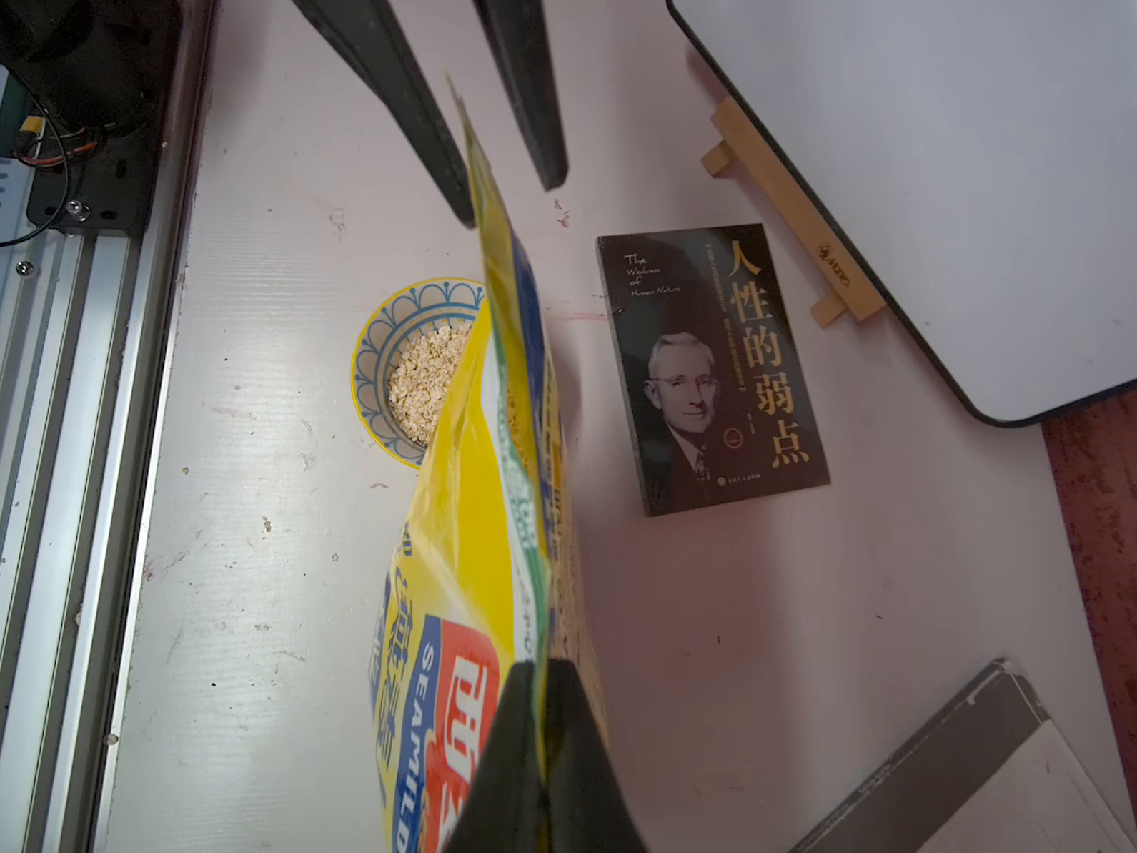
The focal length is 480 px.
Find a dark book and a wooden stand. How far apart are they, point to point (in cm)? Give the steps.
Dark book: at (724, 425), depth ≈ 36.6 cm
Wooden stand: at (742, 145), depth ≈ 37.8 cm
Gap across the image ≈ 20.5 cm
Depth gap = 37.8 − 36.6 = 1.2 cm
Total distance = √(gap across the image² + depth gap²) = √(20.5² + 1.2²) = 20.5 cm
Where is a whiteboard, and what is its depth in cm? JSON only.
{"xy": [1005, 139], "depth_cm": 29.4}
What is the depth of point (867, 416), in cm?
39.9
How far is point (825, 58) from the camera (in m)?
0.338
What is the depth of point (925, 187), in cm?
32.7
